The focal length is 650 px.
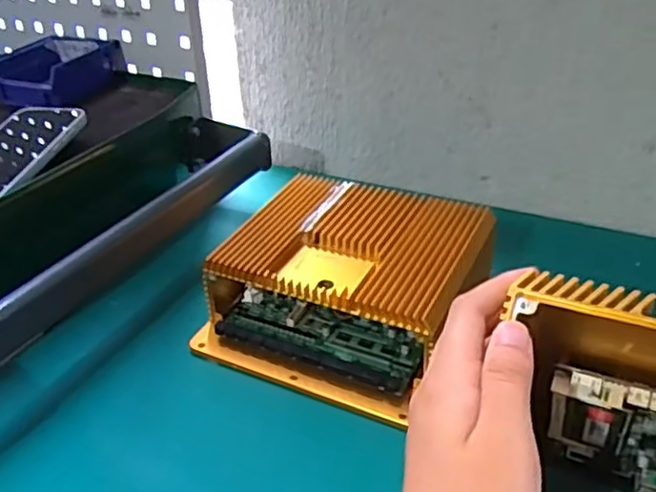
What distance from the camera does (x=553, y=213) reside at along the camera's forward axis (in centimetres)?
66.0

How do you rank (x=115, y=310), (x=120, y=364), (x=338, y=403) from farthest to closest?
1. (x=115, y=310)
2. (x=120, y=364)
3. (x=338, y=403)

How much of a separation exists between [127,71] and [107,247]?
0.290 metres

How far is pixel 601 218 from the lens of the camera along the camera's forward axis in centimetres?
63.9

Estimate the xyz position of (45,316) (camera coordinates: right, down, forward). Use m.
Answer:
(-0.209, 0.052, 0.461)

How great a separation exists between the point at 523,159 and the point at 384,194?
16.5 cm

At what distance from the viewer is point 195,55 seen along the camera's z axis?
654 millimetres

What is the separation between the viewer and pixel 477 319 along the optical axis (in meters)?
0.293

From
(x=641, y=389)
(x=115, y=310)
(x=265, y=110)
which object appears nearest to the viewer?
(x=641, y=389)

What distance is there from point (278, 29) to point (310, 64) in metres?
0.050

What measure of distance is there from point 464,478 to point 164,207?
0.370 metres

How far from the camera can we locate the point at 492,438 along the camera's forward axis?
25.3 cm

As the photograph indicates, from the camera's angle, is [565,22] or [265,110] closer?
[565,22]

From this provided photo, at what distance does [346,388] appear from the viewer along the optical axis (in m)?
0.460

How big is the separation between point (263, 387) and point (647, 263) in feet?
1.111

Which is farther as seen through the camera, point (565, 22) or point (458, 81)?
point (458, 81)

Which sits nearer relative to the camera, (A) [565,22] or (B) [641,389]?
(B) [641,389]

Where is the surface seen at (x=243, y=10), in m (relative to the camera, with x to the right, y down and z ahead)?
(-0.092, -0.253, 0.689)

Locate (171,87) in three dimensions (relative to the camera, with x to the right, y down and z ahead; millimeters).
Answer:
(-172, -174, 692)

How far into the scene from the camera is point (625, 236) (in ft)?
2.073

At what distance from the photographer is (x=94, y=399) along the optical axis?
0.471m

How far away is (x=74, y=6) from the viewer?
0.687 metres

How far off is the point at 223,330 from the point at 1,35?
0.545 metres
